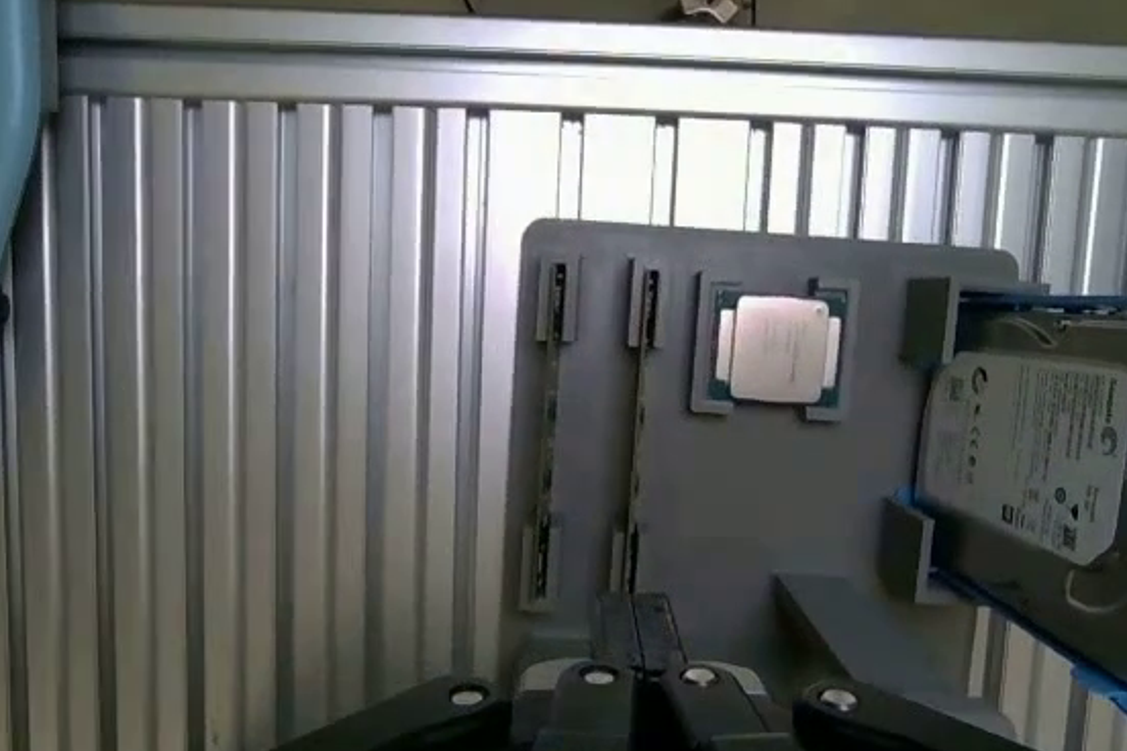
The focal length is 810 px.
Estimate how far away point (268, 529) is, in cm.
35.1
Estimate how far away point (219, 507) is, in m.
0.350
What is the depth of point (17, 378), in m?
0.347
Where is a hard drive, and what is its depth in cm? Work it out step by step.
Location: (1068, 425)
Edge pixels: (1066, 315), (1066, 652)
Size in the image = 652 - 315 = 337 px
Actual size ≈ 10.2 cm
Depth = focal length × actual size / size in the image = 810 × 10.2 / 337 = 24.5 cm
